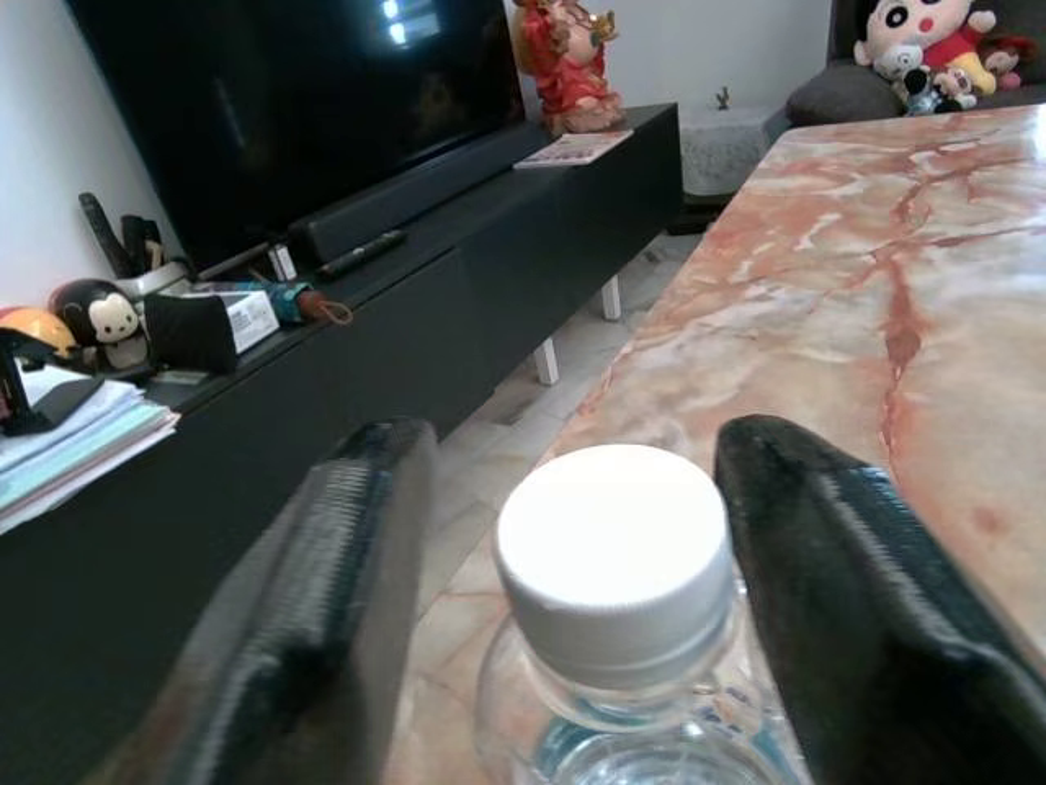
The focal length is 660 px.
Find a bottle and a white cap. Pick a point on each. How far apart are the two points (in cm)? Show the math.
Bottle: pixel (623, 677), depth ≈ 7.7 cm
White cap: pixel (615, 560), depth ≈ 7.7 cm
Gap across the image ≈ 1.4 cm
Depth gap = 7.7 − 7.7 = 0.0 cm
Distance = √(gap across the image² + depth gap²) = √(1.4² + 0.0²) = 1.4 cm
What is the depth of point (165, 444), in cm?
79.7
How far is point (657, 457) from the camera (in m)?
0.093
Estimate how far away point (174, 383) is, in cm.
87.2
